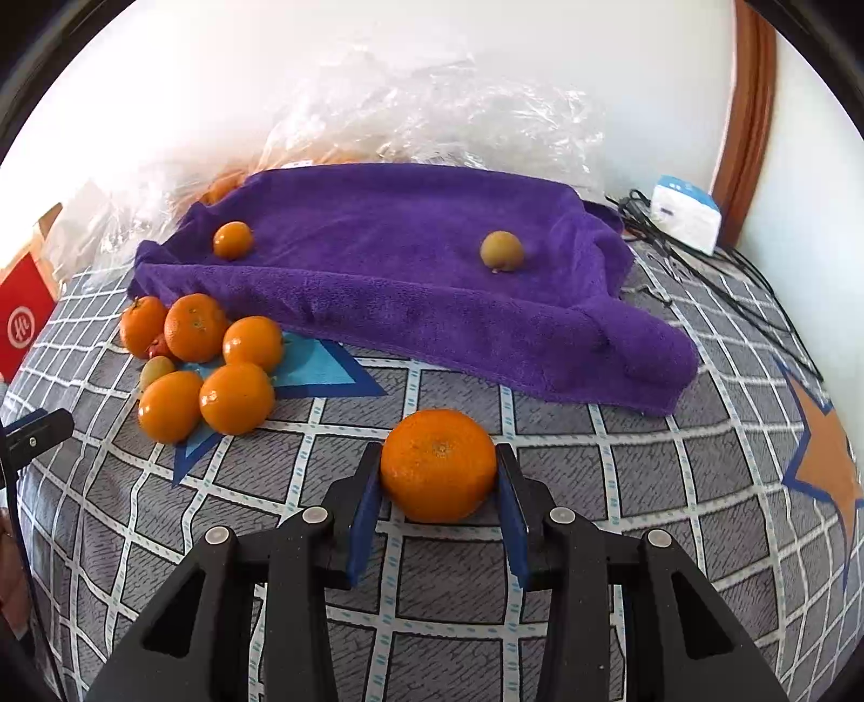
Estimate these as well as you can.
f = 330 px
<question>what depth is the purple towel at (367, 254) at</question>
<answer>Roughly 22.0 cm</answer>
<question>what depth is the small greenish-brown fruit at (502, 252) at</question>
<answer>Roughly 19.6 cm</answer>
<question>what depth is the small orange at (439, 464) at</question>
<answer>Roughly 9.7 cm</answer>
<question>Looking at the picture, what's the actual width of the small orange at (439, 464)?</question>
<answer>Roughly 3.6 cm</answer>
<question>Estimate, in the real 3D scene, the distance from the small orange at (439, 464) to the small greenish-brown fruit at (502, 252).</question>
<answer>Roughly 14.6 cm</answer>
